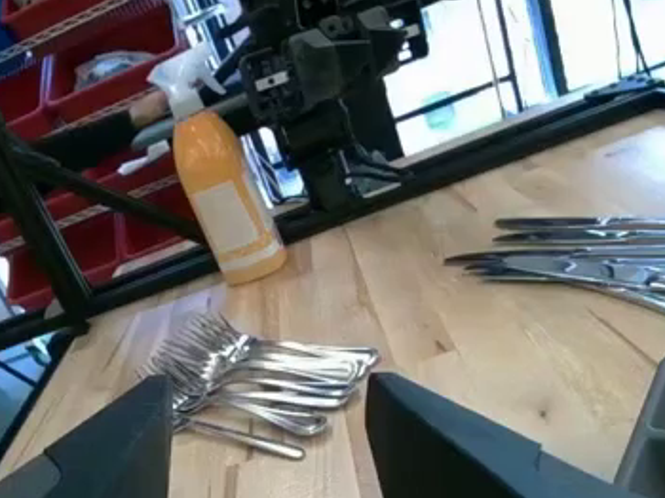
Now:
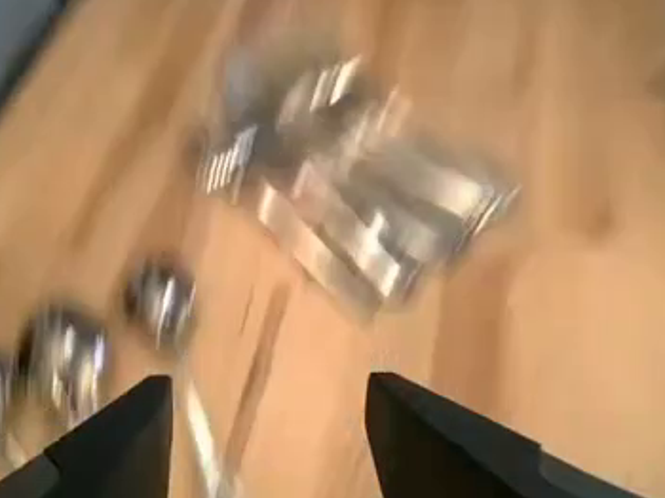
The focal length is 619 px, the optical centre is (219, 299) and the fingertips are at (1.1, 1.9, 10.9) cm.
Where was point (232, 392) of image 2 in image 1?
out of view
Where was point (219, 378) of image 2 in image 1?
out of view
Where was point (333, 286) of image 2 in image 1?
[270, 444]
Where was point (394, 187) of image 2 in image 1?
[294, 372]
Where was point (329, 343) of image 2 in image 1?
[275, 483]
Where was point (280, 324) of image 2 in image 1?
[235, 491]
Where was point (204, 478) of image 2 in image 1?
out of view
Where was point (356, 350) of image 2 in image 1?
[297, 482]
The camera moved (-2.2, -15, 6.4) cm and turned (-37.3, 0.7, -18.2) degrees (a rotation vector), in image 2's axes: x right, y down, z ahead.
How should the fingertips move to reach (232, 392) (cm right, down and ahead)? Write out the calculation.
Same point in image 1: out of view, so can't triangulate
Estimated depth ≈ 29.8 cm
Right of the camera = (x - centre x) · depth / focal length = (232 - 219) · 29.8 / 619 = 0.6 cm
Down from the camera = (y - centre y) · depth / focal length = (392 - 299) · 29.8 / 619 = 4.5 cm
From the fingertips = (right, down, depth) - fingertips = (0.6, 4.5, 29.8) - (1.1, 1.9, 10.9) = (-0.5, 2.6, 18.9) cm
If I closed now, would that point be between the fingertips? no
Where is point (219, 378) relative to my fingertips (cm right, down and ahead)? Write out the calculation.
Same point in image 1: out of view, so can't triangulate
Estimated depth ≈ 30.2 cm
Right of the camera = (x - centre x) · depth / focal length = (219 - 219) · 30.2 / 619 = 0.0 cm
Down from the camera = (y - centre y) · depth / focal length = (378 - 299) · 30.2 / 619 = 3.9 cm
From the fingertips = (right, down, depth) - fingertips = (0.0, 3.9, 30.2) - (1.1, 1.9, 10.9) = (-1.1, 2.0, 19.3) cm
If I closed now, would that point be between the fingertips? no
